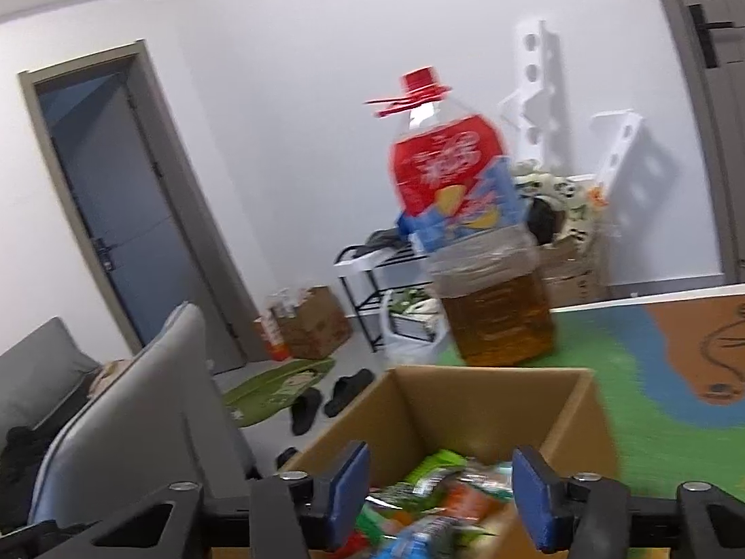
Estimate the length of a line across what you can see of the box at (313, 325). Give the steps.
True size ≈ 36.2 cm
Edges: (284, 343), (340, 309)
Size in the image = sqrt((340 - 284)^2 + (343 - 309)^2) = 66 px
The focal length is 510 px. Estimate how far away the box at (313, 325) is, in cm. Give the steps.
Distance = focal length * true size / size in the image = 510 * 36.2 / 66 = 279.7 cm
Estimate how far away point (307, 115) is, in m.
2.157
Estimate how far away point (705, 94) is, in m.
1.443
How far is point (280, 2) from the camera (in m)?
1.886
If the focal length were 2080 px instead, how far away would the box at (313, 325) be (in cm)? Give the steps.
Distance = focal length * true size / size in the image = 2080 * 36.2 / 66 = 1140.8 cm
